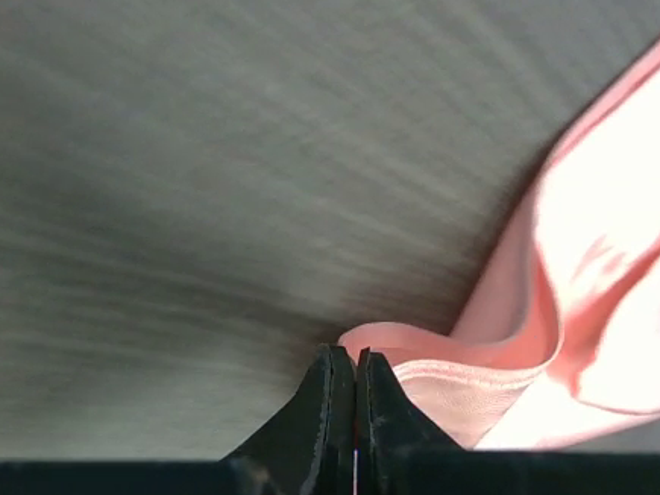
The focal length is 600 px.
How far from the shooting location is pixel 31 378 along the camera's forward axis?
0.412 feet

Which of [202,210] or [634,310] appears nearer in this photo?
[202,210]

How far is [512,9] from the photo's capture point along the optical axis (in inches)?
7.38

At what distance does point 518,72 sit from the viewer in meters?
0.20

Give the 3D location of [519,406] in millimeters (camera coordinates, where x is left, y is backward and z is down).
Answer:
(-82, -248, 68)

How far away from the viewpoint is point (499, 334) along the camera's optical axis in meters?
0.21

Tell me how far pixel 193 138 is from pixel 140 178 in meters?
0.01

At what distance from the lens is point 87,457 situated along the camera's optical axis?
0.14 m

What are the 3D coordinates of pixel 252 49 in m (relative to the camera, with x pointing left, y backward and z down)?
(0.017, -0.138, -0.044)

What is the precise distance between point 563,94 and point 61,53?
17.1 centimetres

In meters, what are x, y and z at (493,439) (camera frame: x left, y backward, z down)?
(-0.069, -0.241, 0.081)

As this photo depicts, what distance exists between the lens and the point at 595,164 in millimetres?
242

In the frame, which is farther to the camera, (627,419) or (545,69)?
(627,419)

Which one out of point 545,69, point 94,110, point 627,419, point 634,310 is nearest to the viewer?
point 94,110

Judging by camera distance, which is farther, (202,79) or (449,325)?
(449,325)

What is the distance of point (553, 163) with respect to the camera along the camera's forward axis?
8.67 inches

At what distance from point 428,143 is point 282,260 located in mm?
59

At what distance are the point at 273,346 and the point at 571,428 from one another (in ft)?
0.62

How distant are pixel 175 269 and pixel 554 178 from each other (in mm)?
152

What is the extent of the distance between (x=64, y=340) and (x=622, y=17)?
0.22 meters

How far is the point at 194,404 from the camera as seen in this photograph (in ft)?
0.50

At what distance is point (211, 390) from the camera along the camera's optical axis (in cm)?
15.5

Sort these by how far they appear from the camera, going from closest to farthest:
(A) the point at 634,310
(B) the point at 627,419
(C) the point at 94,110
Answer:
(C) the point at 94,110, (A) the point at 634,310, (B) the point at 627,419
